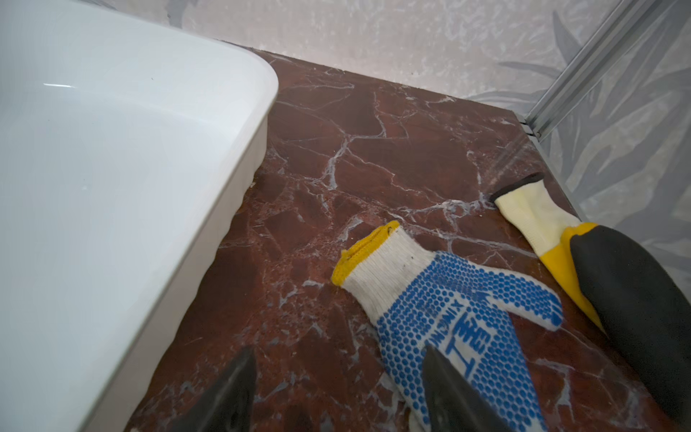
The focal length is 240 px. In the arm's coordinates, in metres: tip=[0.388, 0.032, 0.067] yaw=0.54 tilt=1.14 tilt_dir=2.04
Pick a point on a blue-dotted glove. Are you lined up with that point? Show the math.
Blue-dotted glove: pixel (448, 310)
Where the gripper would land if it went straight down: (322, 379)
Gap right in the image ≈ 0.085 m
Gap up in the image ≈ 0.040 m
Image right, in the arm's axes = (cos(yaw), sin(yaw)) = (cos(0.54), sin(0.54)) = (0.858, 0.514)
Image up, in the arm's axes = (-sin(yaw), cos(yaw)) = (-0.514, 0.858)
Move = gap right * image right + gap up * image up = 0.085 * (0.858, 0.514) + 0.040 * (-0.514, 0.858) = (0.052, 0.078) m
Goal = tip + move = (0.388, 0.032) + (0.052, 0.078) = (0.440, 0.110) m
Distance to move = sqrt(0.052^2 + 0.078^2) = 0.094 m
Lined up (within 0.02 m)? 0.094 >= 0.02, so no
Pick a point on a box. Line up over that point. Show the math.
Box: pixel (112, 168)
Where the gripper would land if it went straight down: (322, 379)
Gap right in the image ≈ -0.174 m
Gap up in the image ≈ 0.126 m
Image right, in the arm's axes = (cos(yaw), sin(yaw)) = (cos(0.54), sin(0.54)) = (0.858, 0.514)
Image up, in the arm's axes = (-sin(yaw), cos(yaw)) = (-0.514, 0.858)
Move = gap right * image right + gap up * image up = -0.174 * (0.858, 0.514) + 0.126 * (-0.514, 0.858) = (-0.214, 0.019) m
Goal = tip + move = (0.388, 0.032) + (-0.214, 0.019) = (0.174, 0.051) m
Distance to move = sqrt((-0.214)^2 + 0.019^2) = 0.215 m
Lined up before moving (within 0.02 m)? 0.215 >= 0.02, so no
